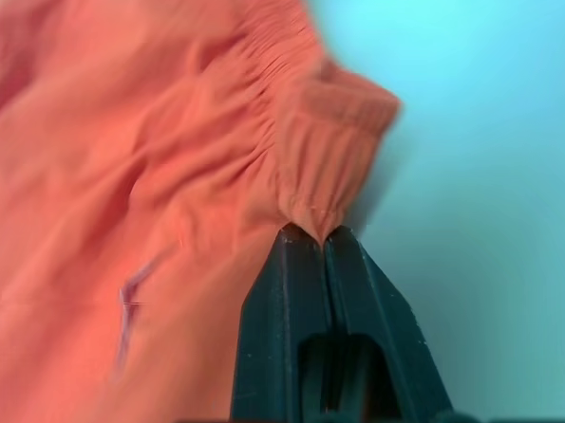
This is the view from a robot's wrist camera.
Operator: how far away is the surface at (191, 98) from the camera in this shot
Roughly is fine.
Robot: Approximately 5 in
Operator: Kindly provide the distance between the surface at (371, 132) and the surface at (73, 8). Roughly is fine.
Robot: Approximately 6 in
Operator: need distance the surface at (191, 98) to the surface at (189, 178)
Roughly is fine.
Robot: Approximately 1 in
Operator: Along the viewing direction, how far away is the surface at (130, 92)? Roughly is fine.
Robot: Approximately 5 in
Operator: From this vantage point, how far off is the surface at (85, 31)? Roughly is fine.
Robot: Approximately 6 in
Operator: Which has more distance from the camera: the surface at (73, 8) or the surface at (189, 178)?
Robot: The surface at (73, 8)
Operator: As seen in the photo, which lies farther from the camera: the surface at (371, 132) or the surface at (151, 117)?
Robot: The surface at (151, 117)
